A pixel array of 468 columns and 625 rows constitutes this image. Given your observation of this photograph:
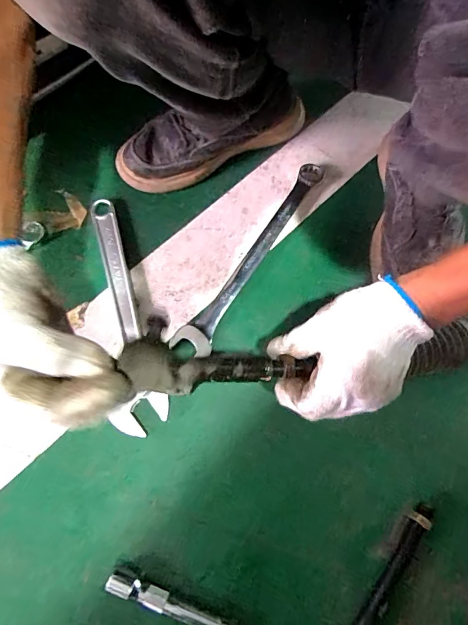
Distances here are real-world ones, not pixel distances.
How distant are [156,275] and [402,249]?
0.294 meters

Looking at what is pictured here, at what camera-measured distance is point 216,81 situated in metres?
0.270

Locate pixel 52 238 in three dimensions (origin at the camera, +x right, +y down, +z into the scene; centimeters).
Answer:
(-22.7, -9.4, 52.8)

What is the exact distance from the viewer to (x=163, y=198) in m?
0.550

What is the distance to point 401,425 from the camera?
18.19 inches

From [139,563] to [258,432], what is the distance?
0.163 m

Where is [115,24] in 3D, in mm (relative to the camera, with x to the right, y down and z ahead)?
(-59, -144, 198)

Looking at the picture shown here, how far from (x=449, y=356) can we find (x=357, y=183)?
263mm

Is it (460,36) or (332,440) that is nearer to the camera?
(460,36)

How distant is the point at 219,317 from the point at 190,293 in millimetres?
50

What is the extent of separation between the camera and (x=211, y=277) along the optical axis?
0.523 meters

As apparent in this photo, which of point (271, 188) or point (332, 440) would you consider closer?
point (332, 440)

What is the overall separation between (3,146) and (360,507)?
456 mm

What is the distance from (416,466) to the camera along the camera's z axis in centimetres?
44.9

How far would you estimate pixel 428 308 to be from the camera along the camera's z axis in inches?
12.55

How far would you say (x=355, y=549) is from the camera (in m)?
0.432

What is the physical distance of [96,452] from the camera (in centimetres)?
46.4

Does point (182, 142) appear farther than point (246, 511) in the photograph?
Yes

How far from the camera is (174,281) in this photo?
521mm

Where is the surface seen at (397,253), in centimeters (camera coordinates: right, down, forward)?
(18.9, -6.9, 47.4)

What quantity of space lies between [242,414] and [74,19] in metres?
0.389

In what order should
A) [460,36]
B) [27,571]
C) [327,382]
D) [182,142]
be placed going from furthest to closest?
[182,142]
[27,571]
[327,382]
[460,36]

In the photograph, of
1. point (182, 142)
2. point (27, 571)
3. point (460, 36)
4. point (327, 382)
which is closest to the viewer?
point (460, 36)
